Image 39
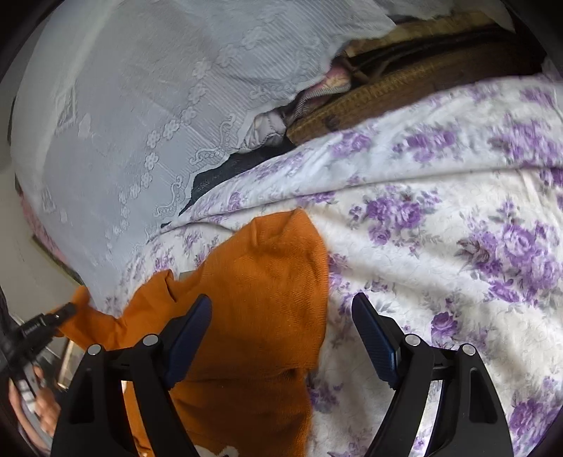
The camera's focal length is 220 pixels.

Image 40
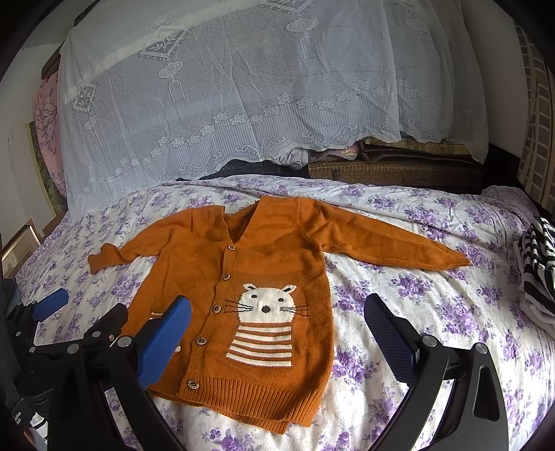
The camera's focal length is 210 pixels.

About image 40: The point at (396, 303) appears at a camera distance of 24.5 centimetres.
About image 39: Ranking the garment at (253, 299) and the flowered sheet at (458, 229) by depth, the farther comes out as the garment.
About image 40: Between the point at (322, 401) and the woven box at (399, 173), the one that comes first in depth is the point at (322, 401).
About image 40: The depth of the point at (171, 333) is 8.4 centimetres.
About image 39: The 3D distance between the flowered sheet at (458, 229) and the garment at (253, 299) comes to 15.1 centimetres.
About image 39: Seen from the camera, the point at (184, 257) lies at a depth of 33.0 centimetres.
